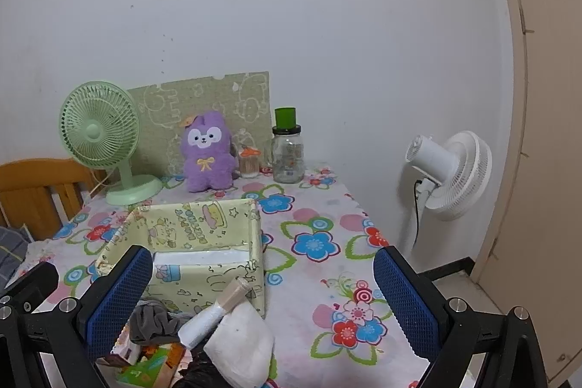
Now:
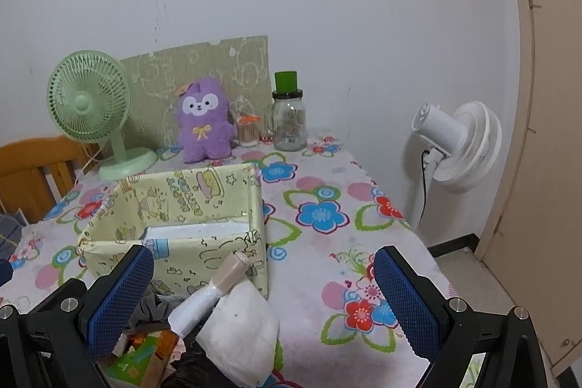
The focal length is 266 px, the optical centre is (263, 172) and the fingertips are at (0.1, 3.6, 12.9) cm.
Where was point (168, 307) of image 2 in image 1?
[178, 323]
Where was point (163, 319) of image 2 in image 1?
[174, 334]
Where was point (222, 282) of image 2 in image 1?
[226, 302]
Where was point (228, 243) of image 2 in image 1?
[231, 270]
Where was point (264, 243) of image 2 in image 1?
[262, 270]
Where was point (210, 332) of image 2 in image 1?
[215, 344]
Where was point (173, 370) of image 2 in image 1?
[180, 377]
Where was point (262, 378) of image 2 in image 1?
[258, 384]
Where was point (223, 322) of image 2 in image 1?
[227, 335]
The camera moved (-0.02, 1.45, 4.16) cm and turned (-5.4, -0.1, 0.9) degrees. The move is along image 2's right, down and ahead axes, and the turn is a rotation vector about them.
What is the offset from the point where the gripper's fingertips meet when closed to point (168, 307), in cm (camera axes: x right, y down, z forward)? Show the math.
Same point in image 1: (178, 323)
Lens distortion: too large to triangulate
Depth by eye ≈ 20.9 cm
Right of the camera ≈ -8.7 cm
Down from the camera ≈ 12.4 cm
From the fingertips = (right, down, depth) - fingertips = (-8.7, 12.4, 20.9) - (0.1, 3.6, 12.9) = (-8.8, 8.8, 8.0) cm
Between the fingers? no
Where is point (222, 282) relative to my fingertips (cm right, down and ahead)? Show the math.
Same point in image 1: (226, 302)
Lens distortion: too large to triangulate
Depth by eye ≈ 19.9 cm
Right of the camera ≈ -3.3 cm
Down from the camera ≈ 8.8 cm
From the fingertips = (right, down, depth) - fingertips = (-3.3, 8.8, 19.9) - (0.1, 3.6, 12.9) = (-3.4, 5.2, 7.0) cm
Between the fingers? no
